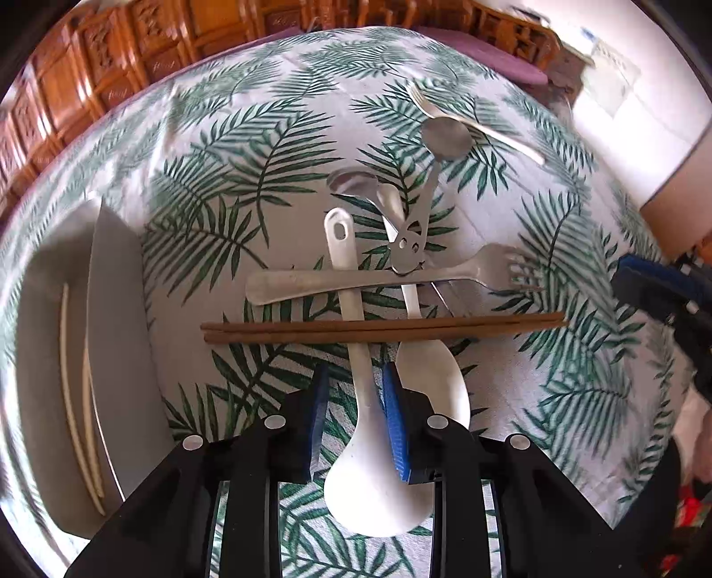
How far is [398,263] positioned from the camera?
141mm

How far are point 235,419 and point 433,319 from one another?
4.44 inches

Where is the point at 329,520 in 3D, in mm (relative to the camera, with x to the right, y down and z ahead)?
(-13, 107, 103)

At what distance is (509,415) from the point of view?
0.122 m

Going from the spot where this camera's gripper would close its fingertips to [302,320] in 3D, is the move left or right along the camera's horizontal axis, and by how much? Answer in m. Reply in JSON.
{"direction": "left", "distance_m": 0.027}

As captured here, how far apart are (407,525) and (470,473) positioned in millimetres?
71

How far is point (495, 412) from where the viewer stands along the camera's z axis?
0.403ft

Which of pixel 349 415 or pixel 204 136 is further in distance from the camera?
pixel 204 136

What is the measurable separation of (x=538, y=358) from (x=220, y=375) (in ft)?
0.586

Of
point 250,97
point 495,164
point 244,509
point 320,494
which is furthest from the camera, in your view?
point 250,97

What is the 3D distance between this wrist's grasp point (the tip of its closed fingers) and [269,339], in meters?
0.046

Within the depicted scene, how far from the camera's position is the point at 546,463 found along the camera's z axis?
52mm

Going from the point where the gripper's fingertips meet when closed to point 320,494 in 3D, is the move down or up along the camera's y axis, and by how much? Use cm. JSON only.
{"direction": "down", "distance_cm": 5.8}

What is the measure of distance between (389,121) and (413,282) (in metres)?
0.162

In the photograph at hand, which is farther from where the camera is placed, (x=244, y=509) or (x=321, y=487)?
(x=321, y=487)

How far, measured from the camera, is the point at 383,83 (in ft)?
0.767

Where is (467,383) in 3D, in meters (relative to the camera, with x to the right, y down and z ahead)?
(0.058, 0.042, 0.128)

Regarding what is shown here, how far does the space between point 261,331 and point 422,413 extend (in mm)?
90

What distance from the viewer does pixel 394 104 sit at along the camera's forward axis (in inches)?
8.43

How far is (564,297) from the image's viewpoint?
14.7 centimetres

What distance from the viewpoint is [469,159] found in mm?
188

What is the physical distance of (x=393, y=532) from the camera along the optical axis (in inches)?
3.65

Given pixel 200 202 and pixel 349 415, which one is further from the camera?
pixel 200 202

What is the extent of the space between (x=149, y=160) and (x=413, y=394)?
1.018 ft

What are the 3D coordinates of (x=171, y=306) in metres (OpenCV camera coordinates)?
(-0.112, 0.002, 0.140)

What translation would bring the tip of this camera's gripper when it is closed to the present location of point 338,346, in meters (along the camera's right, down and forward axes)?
(-0.008, -0.013, 0.004)

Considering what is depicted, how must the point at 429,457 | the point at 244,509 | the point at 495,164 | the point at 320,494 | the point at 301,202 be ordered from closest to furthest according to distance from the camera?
the point at 244,509 → the point at 429,457 → the point at 320,494 → the point at 301,202 → the point at 495,164
